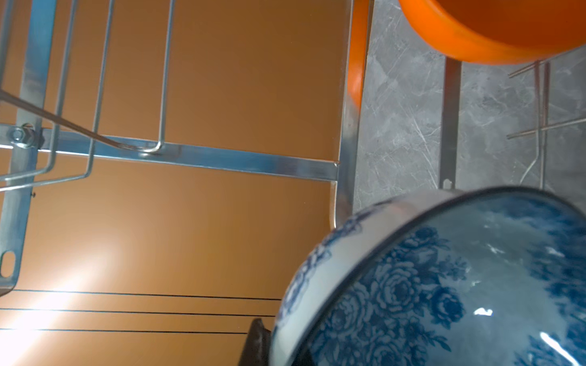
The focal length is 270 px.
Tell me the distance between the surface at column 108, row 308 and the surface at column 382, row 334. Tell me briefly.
Approximately 58 cm.
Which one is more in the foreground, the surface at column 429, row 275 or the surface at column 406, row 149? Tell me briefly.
The surface at column 429, row 275, it seems.
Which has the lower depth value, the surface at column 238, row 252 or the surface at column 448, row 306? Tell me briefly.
That would be the surface at column 448, row 306.
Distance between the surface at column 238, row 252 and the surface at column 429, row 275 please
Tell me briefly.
roughly 47 cm
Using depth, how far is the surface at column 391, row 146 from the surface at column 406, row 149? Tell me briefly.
It's about 4 cm.
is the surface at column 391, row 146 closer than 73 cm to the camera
yes
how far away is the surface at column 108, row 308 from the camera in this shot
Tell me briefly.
The surface at column 108, row 308 sits about 51 cm away.
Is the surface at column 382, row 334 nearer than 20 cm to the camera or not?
yes
